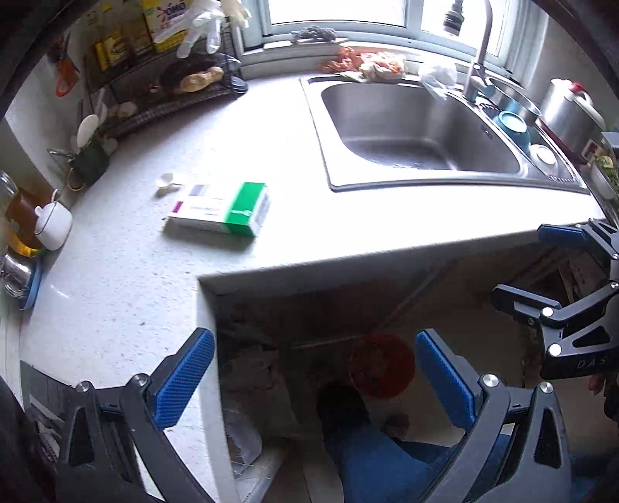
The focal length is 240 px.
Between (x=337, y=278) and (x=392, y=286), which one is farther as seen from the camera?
(x=392, y=286)

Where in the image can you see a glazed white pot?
(52, 226)

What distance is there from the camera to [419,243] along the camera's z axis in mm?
221

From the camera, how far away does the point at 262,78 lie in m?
0.470

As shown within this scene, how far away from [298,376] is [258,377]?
0.740ft

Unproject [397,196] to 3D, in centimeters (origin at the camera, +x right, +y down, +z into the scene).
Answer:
(9.6, -7.2, 25.1)

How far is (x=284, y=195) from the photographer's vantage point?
0.258 m

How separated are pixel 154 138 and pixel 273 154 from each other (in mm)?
314

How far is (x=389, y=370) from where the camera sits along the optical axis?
704mm

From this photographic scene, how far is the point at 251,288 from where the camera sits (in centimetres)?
24.2

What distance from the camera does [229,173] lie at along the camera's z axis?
0.932 feet

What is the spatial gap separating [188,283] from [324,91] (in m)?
0.476

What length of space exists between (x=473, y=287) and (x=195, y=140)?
75.7 centimetres

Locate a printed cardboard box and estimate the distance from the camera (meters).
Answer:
(219, 209), 0.223 meters

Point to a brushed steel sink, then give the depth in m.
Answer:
[410,128], 0.556 m

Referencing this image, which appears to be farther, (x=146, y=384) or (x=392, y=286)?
(x=392, y=286)

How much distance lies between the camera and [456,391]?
65 mm

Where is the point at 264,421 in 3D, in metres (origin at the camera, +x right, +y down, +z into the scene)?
(-0.168, 0.555, 0.666)

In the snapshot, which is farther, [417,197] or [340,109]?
[340,109]

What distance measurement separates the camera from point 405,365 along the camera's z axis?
0.656 m
